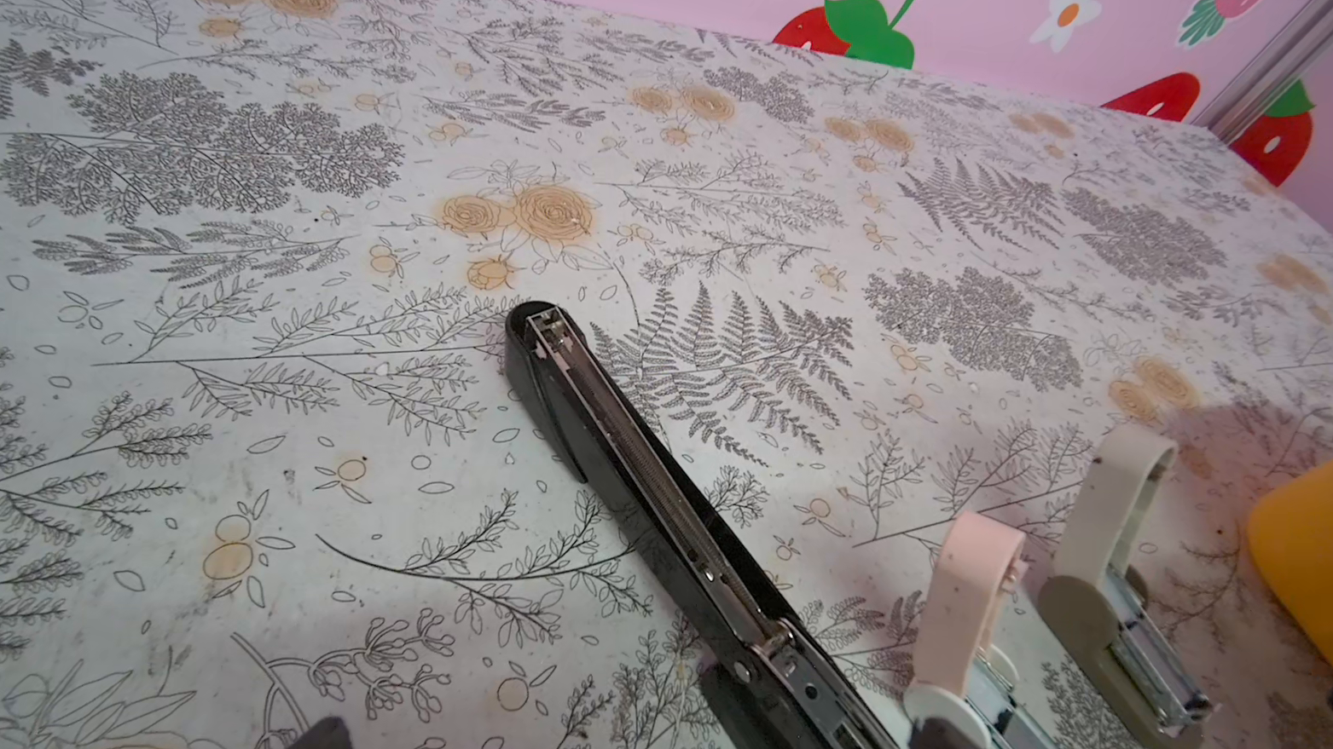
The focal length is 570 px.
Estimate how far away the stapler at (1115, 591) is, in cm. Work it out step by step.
Actual size ≈ 9.9 cm
Opposite edges: (1095, 455), (1138, 740)
Apparent size = sqrt((1138 - 1095)^2 + (740 - 455)^2) = 288 px
Depth = focal length * actual size / apparent size = 570 * 9.9 / 288 = 19.6 cm
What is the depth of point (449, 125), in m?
0.318
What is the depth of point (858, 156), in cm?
40.6
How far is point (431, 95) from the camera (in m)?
0.330
